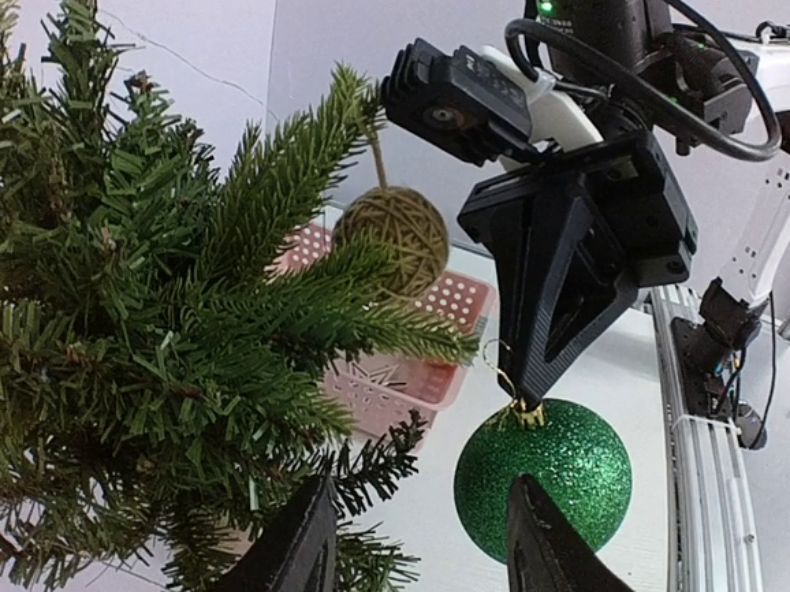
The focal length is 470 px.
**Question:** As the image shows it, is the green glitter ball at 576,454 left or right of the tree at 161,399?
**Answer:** Right

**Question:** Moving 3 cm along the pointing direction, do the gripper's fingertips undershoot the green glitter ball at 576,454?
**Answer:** Yep

